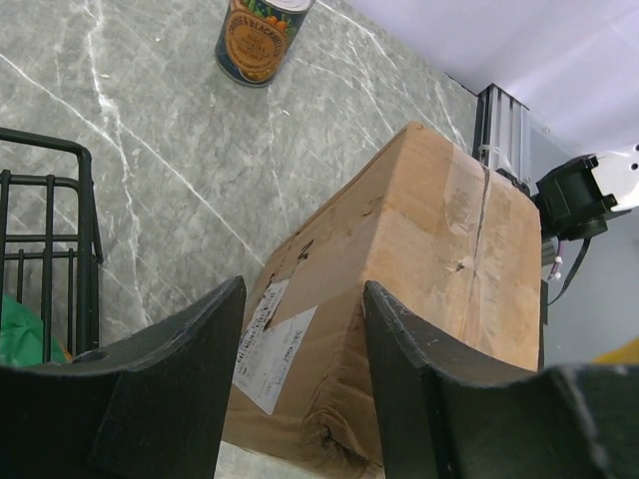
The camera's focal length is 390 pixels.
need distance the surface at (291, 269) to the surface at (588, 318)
Approx. 539 mm
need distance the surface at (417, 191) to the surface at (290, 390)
Approx. 106 mm
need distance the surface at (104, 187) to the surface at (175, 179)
Approx. 61 mm
